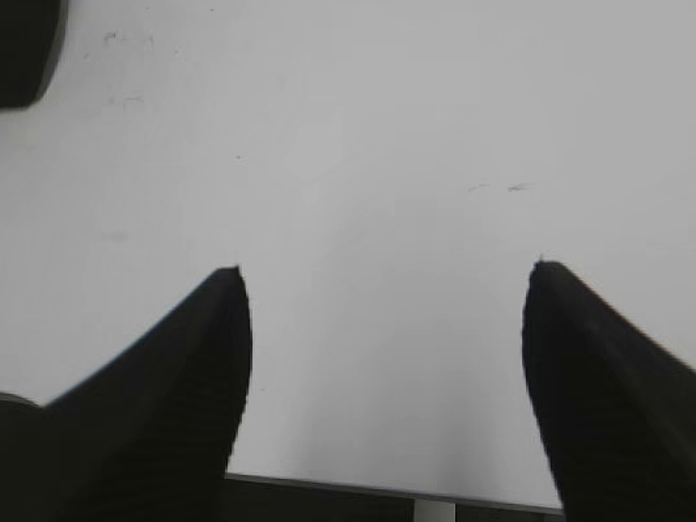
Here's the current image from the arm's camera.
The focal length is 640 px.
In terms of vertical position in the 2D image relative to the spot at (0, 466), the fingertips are further up.
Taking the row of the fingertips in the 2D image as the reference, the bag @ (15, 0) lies above it.
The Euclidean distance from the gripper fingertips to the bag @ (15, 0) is 0.338 m.
